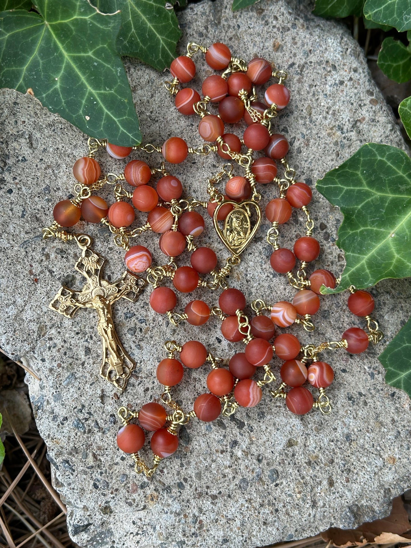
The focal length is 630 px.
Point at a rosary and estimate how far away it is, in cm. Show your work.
Position in the image: (204, 259)
Edge pixels: (198, 45), (214, 417)
Apparent size = sqrt((214 - 198)^2 + (417 - 45)^2) = 372 px
Actual size: about 11.2 cm
Depth = focal length * actual size / apparent size = 630 * 11.2 / 372 = 19.0 cm
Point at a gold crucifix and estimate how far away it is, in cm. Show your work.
Position in the image: (102, 306)
Edge pixels: (78, 242), (123, 389)
Apparent size = sqrt((123 - 78)^2 + (389 - 242)^2) = 154 px
Actual size: about 4.6 cm
Depth = focal length * actual size / apparent size = 630 * 4.6 / 154 = 18.8 cm
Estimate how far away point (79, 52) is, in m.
0.173
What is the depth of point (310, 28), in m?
0.204
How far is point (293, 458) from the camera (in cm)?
18.6
